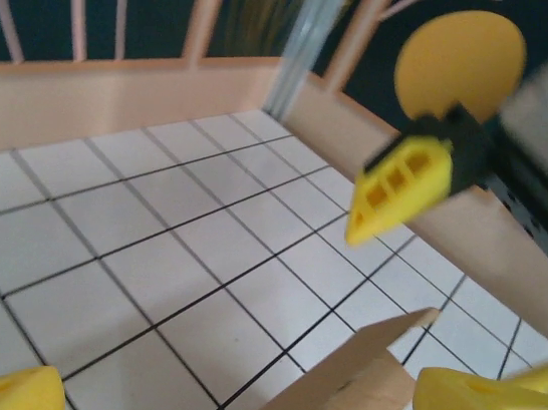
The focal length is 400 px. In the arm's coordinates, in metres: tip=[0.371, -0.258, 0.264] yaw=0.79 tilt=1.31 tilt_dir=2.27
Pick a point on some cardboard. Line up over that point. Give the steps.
Cardboard: at (359, 398)
Spot straight below the gripper: below the image
Offset right in the image ≈ 0.112 m
Offset up in the image ≈ 0.063 m
Image right, in the arm's axes = (cos(yaw), sin(yaw)) = (cos(0.79), sin(0.79)) = (0.704, 0.710)
Image up, in the arm's axes = (-sin(yaw), cos(yaw)) = (-0.710, 0.704)
Move = offset right · image right + offset up · image up = 0.112 · (0.704, 0.710) + 0.063 · (-0.710, 0.704) = (0.034, 0.124) m
New position = tip + move = (0.371, -0.258) + (0.034, 0.124) = (0.405, -0.134) m
Distance to move = √(0.034² + 0.124²) = 0.129 m
Lined up before moving (within 0.02 m)? 0.129 ≥ 0.02, so no
